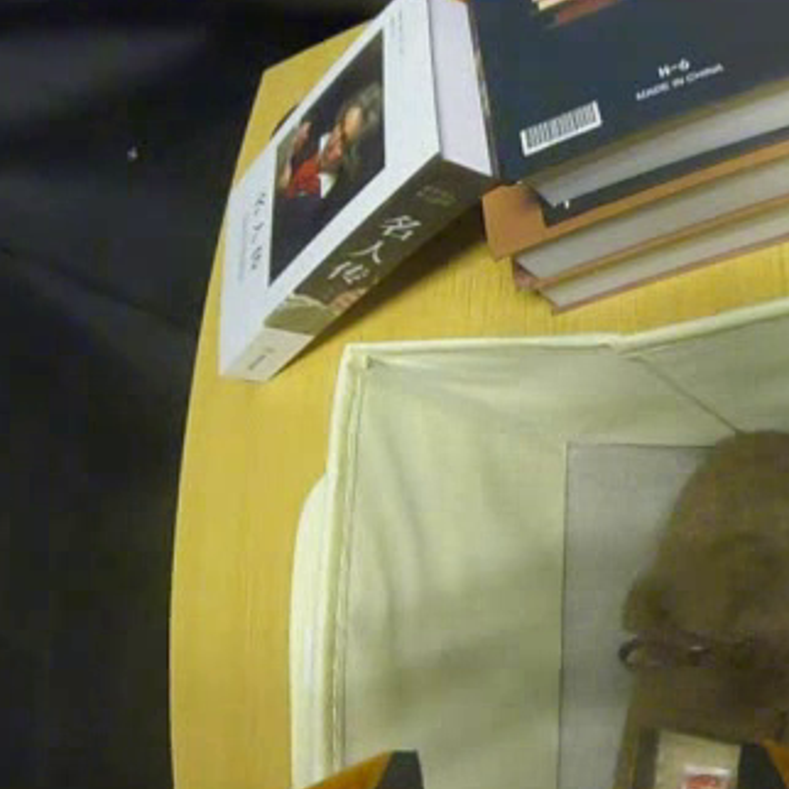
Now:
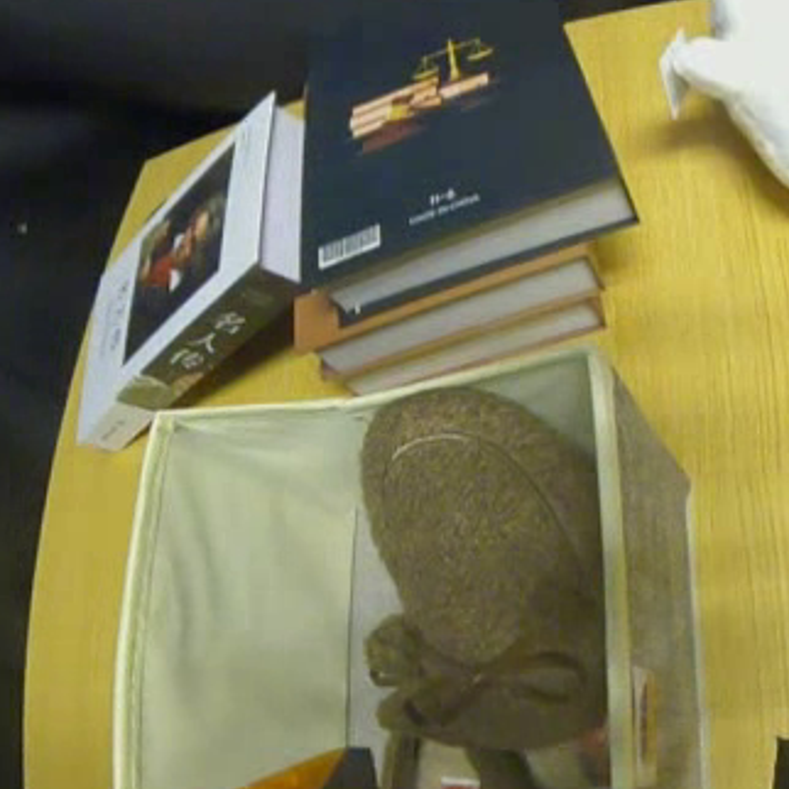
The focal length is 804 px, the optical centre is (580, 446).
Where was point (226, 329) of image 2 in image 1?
[397, 235]
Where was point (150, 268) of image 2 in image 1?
[292, 175]
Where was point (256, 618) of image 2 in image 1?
[464, 570]
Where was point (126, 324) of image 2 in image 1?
[268, 240]
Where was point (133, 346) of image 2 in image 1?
[280, 263]
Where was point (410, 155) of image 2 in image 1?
[618, 25]
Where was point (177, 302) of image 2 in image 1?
[333, 208]
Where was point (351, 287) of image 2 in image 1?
[561, 177]
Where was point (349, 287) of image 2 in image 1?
[558, 178]
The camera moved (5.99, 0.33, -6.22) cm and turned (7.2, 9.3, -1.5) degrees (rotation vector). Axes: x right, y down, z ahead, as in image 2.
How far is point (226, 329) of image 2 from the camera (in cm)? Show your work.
In image 1: (397, 235)
Lens distortion: too large to triangulate
Depth by eye ≈ 45.8 cm
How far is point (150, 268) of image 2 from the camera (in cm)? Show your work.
In image 1: (292, 175)
Lens distortion: too large to triangulate
Depth by eye ≈ 52.9 cm
